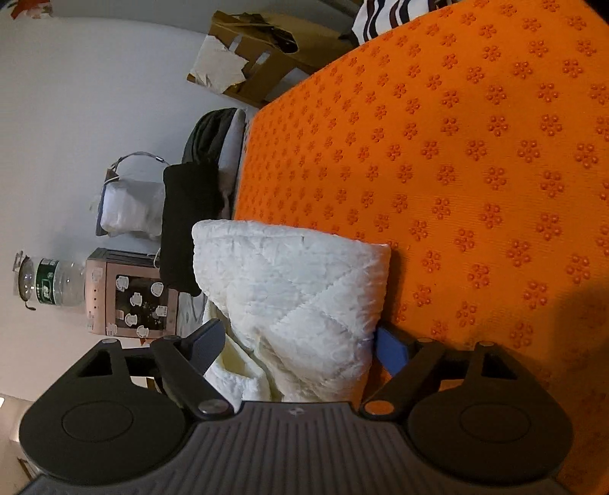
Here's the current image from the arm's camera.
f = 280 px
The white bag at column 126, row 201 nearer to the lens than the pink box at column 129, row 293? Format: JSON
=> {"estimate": true}
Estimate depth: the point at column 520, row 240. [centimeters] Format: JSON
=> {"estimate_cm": 9.0}
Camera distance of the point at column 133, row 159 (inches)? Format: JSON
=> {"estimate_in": 30.6}
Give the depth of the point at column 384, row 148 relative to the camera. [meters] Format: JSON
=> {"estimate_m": 0.168}
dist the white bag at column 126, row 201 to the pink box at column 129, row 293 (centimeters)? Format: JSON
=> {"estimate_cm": 33.3}
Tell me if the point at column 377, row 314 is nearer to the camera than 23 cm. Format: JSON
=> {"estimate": true}
